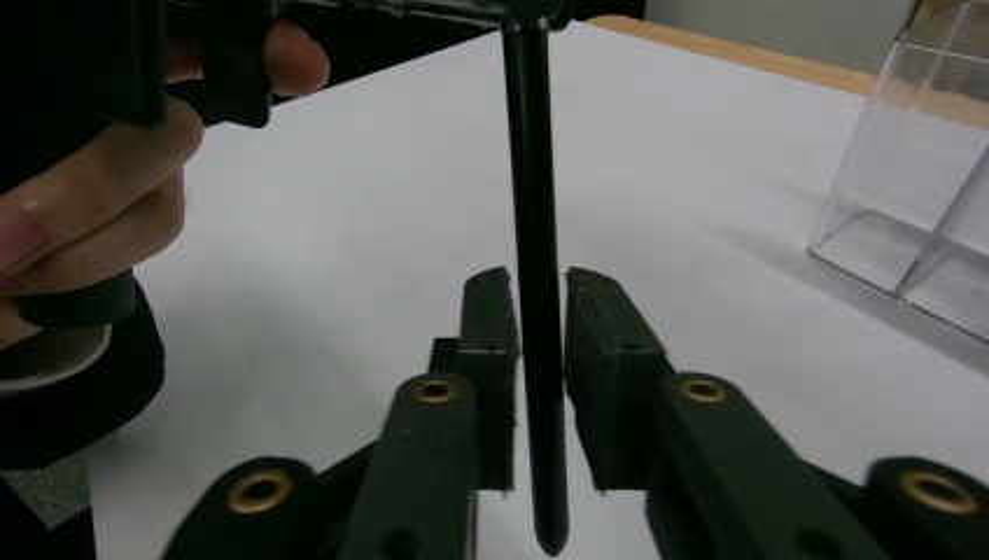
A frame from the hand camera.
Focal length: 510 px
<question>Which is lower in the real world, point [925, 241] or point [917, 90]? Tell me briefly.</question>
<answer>It's point [925, 241].</answer>
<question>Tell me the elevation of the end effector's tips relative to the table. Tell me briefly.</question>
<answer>The tips are 9.4 cm up.</answer>
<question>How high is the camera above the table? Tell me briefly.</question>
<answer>The camera is at 17.6 cm.</answer>
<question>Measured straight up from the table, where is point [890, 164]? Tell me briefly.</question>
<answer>It's 5.9 cm up.</answer>
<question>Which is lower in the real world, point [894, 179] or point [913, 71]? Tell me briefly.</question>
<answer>Point [894, 179] is lower.</answer>
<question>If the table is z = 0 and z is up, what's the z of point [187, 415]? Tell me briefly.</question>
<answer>It's 0.0 cm up.</answer>
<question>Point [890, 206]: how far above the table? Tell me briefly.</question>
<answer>Its height is 4.1 cm.</answer>
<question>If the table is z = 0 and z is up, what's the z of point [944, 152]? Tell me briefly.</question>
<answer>Its height is 7.0 cm.</answer>
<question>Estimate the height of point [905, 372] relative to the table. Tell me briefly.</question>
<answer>Its height is 0.0 cm.</answer>
